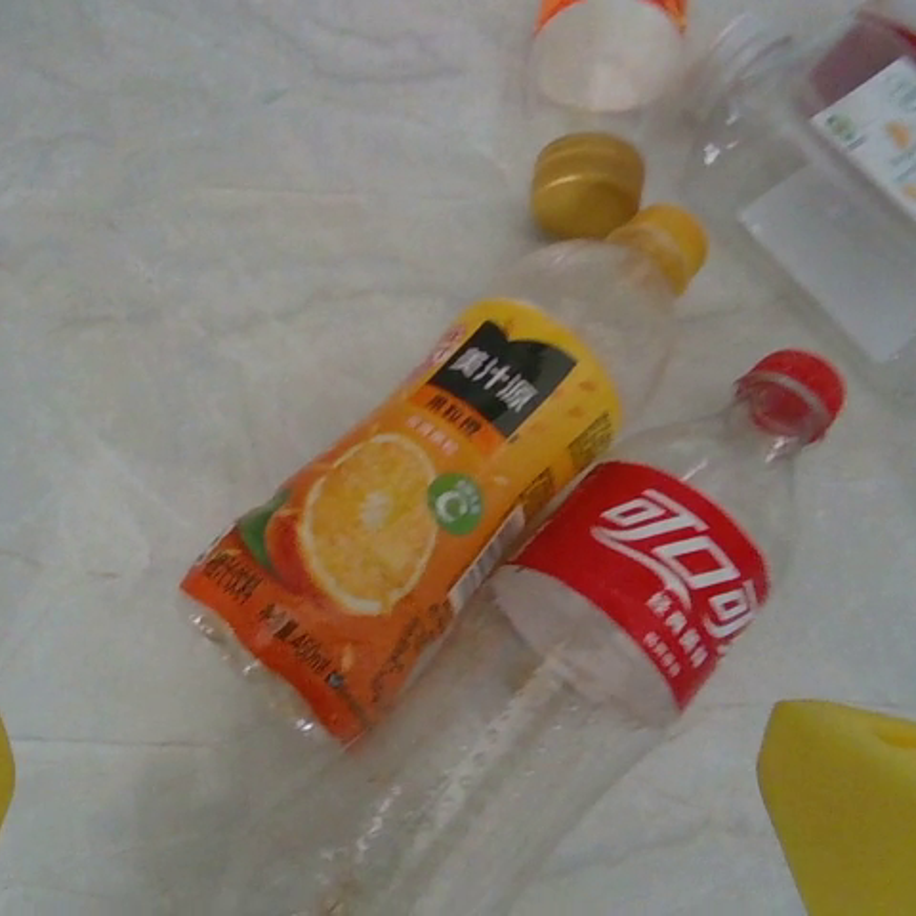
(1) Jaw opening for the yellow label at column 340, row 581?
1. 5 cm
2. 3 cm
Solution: 1. 5 cm
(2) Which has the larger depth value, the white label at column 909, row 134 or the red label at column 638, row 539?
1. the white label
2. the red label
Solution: 1. the white label
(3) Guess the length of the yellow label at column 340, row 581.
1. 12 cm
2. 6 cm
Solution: 1. 12 cm
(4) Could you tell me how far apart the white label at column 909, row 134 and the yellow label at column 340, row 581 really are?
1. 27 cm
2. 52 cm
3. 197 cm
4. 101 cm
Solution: 1. 27 cm
